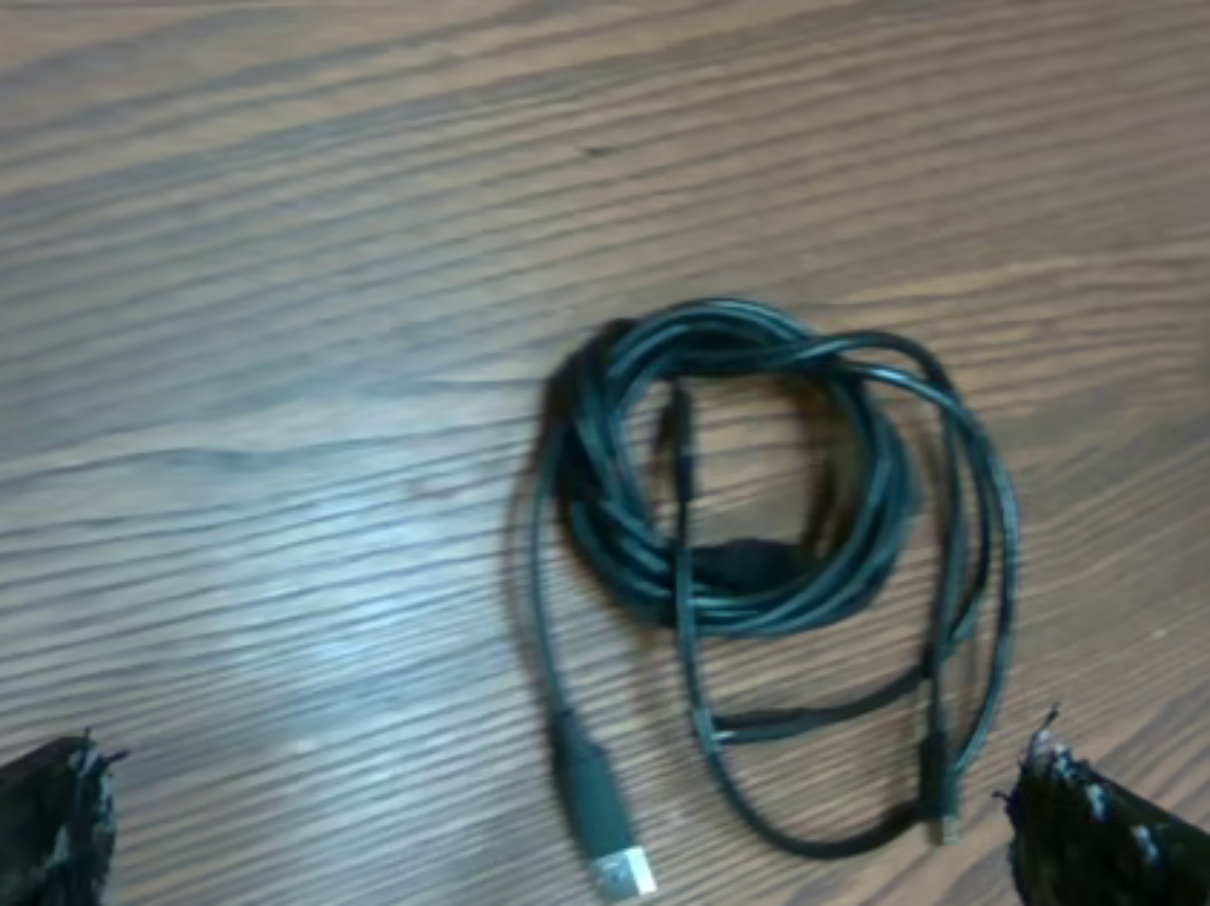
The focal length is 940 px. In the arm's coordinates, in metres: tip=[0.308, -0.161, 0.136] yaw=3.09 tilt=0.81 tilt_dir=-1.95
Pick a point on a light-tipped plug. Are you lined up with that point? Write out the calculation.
Light-tipped plug: pixel (594, 809)
Where the gripper would land, going straight down: (374, 773)
Gap right in the image ≈ 0.054 m
Gap up in the image ≈ -0.008 m
Image right, in the arm's axes = (cos(yaw), sin(yaw)) = (cos(3.09), sin(3.09)) = (-0.999, 0.052)
Image up, in the arm's axes = (-sin(yaw), cos(yaw)) = (-0.052, -0.999)
Move = gap right × image right + gap up × image up = 0.054 × (-0.999, 0.052) + (-0.008) × (-0.052, -0.999) = (-0.054, 0.011) m
New position = tip + move = (0.308, -0.161) + (-0.054, 0.011) = (0.254, -0.150) m
Distance to move = √((-0.054)² + 0.011²) = 0.055 m
Lined up (within 0.02 m)? 0.055 ≥ 0.02, so no
